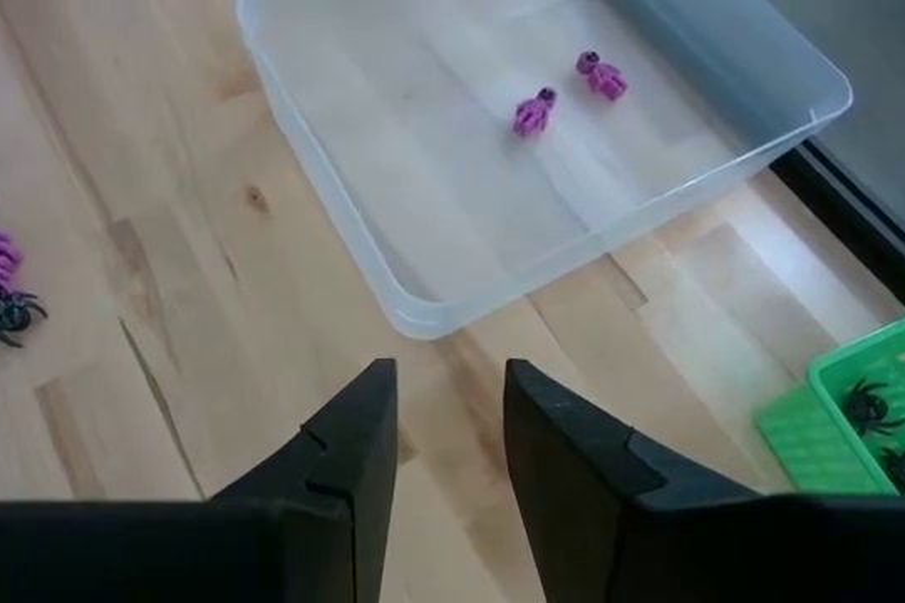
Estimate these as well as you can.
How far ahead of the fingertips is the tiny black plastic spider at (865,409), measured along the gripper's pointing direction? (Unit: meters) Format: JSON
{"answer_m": 0.132}

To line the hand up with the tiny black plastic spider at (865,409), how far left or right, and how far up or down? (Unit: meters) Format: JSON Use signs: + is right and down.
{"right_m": 0.212, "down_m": 0.085}

